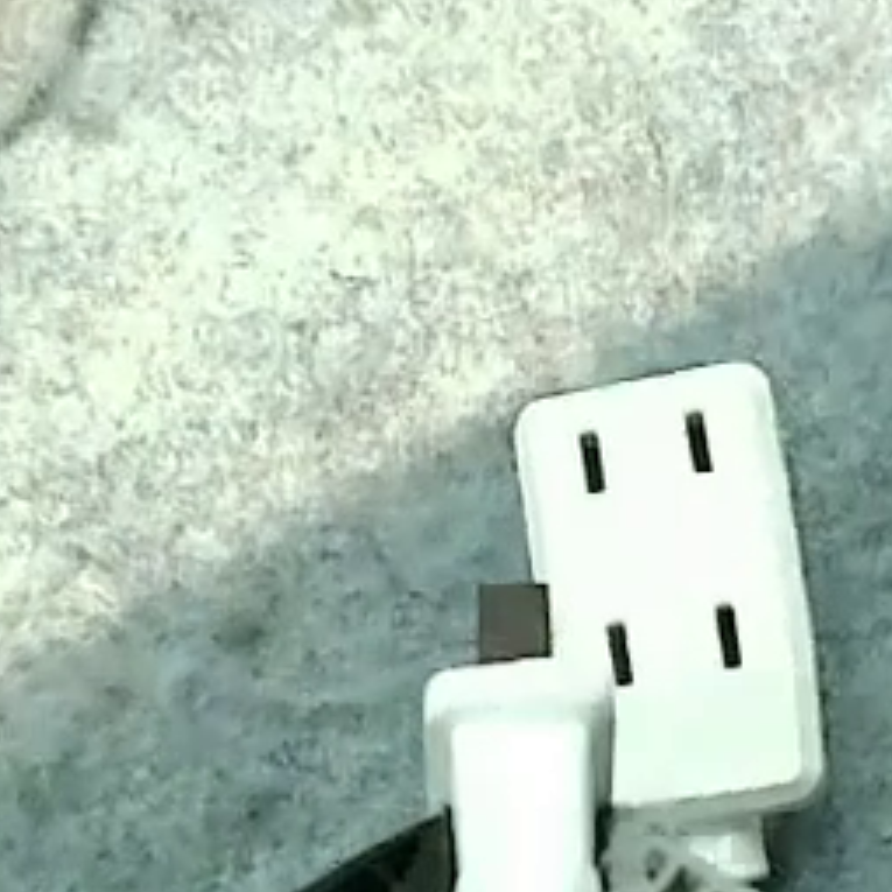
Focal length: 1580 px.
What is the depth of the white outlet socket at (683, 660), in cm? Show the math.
True span ≈ 5.0 cm
Endpoints: (633, 383), (713, 823)
Span in pixels = √((713 − 633)² + (823 − 383)²) = 447 px
Distance = focal length × true span ÷ span in pixels = 1580 × 5.0 ÷ 447 = 17.7 cm
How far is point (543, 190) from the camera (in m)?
0.206
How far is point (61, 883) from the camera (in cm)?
18.0
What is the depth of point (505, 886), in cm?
12.2
